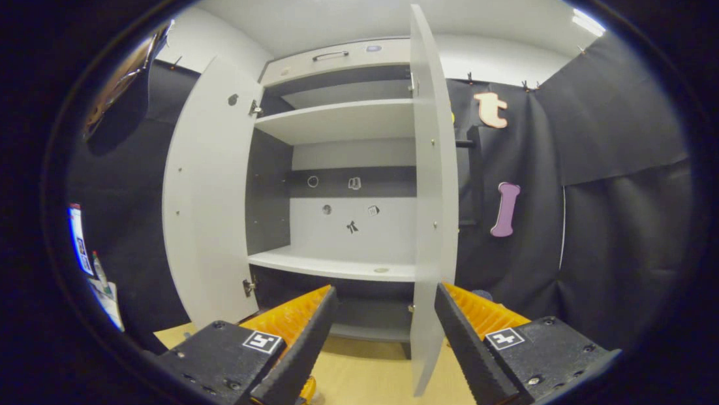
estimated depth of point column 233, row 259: 50 cm
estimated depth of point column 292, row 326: 9 cm
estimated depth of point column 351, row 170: 77 cm
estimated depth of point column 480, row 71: 91 cm
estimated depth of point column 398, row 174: 73 cm
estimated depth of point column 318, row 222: 81 cm
